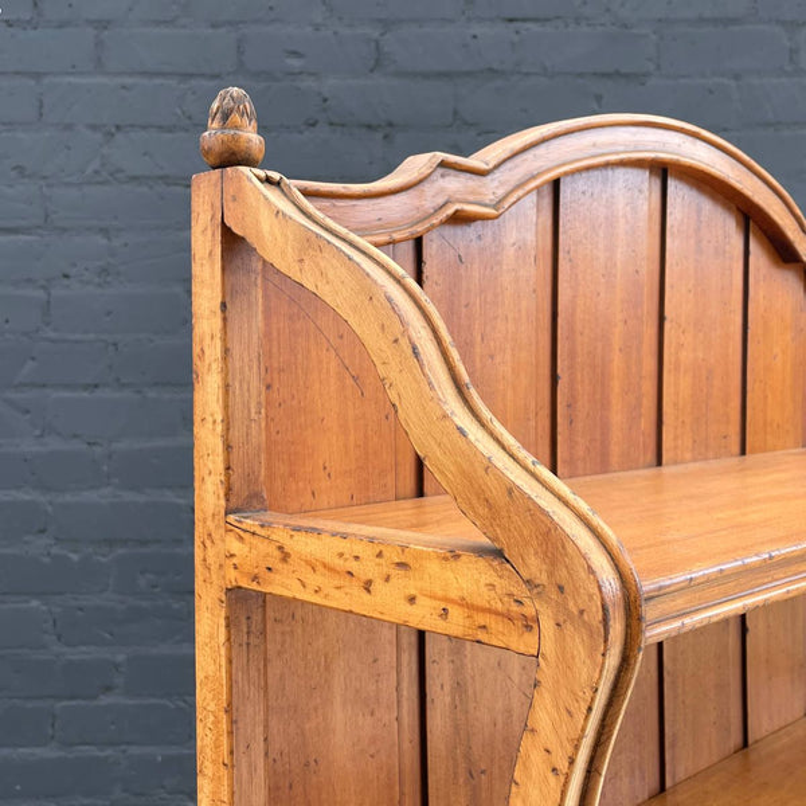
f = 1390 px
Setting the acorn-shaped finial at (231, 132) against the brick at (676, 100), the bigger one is the brick.
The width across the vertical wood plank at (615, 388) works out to 0.3ft.
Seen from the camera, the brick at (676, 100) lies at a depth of 5.8ft.
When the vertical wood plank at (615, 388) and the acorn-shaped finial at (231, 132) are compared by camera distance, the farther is the vertical wood plank.
